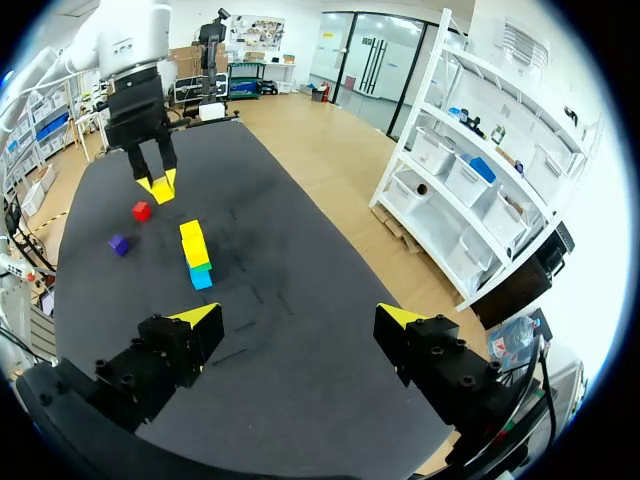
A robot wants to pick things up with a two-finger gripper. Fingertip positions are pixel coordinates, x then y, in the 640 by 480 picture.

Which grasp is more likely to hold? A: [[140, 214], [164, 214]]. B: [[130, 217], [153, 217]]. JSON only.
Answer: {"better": "B", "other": "finger_hits_object"}

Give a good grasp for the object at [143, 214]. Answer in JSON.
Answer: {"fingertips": [[135, 222], [151, 206]]}

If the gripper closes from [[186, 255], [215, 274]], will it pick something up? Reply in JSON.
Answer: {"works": false, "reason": "finger_hits_object"}

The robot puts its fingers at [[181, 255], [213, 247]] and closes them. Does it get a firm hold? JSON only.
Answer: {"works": true}

